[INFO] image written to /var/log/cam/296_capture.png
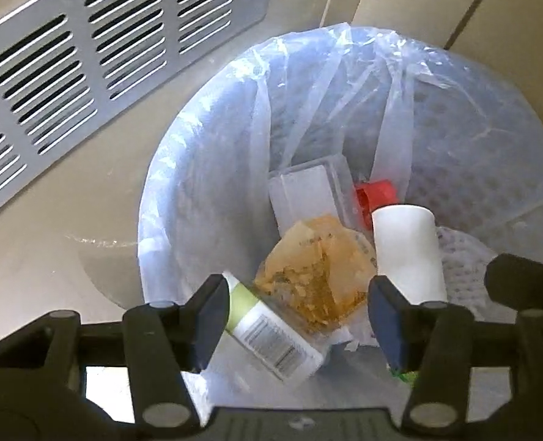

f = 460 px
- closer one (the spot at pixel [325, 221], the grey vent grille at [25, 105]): the grey vent grille at [25, 105]
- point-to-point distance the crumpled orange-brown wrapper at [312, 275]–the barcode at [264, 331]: 4.7 centimeters
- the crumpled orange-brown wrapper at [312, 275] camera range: 26.0 centimeters
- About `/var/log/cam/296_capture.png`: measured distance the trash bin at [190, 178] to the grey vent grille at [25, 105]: 9.9 centimeters
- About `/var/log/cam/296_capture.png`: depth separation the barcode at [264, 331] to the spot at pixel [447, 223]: 9.0 centimeters
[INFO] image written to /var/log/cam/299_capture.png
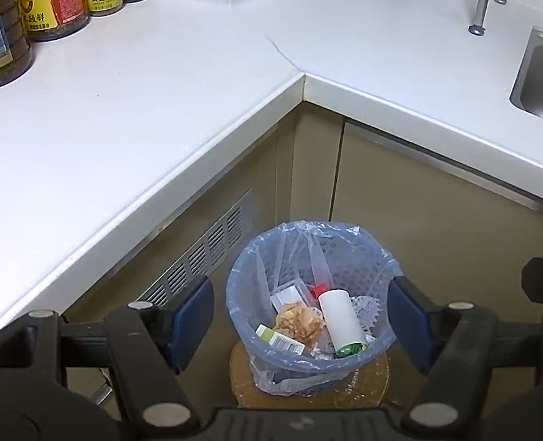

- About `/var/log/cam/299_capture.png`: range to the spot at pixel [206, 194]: 49.9 centimeters
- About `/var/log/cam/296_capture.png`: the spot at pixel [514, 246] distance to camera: 26.3 centimeters
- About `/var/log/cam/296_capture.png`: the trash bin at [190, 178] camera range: 22.3 centimeters
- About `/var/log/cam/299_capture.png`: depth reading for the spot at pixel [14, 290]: 31.0 centimeters
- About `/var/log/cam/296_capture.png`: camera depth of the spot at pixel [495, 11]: 21.8 centimeters
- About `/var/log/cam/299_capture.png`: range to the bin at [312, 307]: 70.2 centimeters
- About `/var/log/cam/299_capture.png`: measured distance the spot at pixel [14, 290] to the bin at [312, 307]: 47.7 centimeters
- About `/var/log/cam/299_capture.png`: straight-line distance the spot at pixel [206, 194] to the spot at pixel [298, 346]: 24.2 centimeters
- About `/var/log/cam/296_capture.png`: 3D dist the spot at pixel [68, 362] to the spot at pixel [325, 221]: 22.5 centimeters
